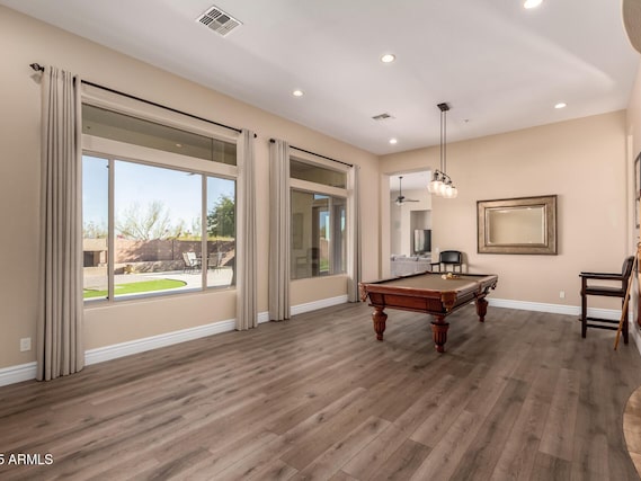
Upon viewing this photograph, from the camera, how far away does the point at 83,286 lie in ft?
11.6

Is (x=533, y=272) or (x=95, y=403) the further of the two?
(x=533, y=272)

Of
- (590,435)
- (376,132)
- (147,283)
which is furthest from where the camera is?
(376,132)

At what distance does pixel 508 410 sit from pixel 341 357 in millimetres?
1664

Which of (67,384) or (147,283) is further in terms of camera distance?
(147,283)

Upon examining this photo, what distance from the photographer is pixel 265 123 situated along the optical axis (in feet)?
17.4

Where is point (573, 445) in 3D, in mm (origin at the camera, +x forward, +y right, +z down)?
(1969, 1557, 1257)

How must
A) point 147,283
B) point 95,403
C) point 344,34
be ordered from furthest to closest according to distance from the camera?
1. point 147,283
2. point 344,34
3. point 95,403

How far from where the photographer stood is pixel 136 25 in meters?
3.25

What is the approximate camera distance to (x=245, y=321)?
4.79 m

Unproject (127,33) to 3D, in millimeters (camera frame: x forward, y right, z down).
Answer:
(3380, -1910, -2064)

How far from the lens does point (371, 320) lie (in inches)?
208

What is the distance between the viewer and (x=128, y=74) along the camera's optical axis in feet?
12.5

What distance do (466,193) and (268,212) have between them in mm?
4014

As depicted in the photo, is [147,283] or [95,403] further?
[147,283]

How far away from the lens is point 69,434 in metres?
2.24

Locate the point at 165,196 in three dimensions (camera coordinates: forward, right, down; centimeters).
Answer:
(433, -198, -56)

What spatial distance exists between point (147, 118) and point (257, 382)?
324 centimetres

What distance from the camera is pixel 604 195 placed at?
5.13 m

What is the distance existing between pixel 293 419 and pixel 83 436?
1348mm

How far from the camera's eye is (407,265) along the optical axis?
943 centimetres

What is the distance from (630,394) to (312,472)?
2682 mm

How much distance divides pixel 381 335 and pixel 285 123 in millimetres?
3768
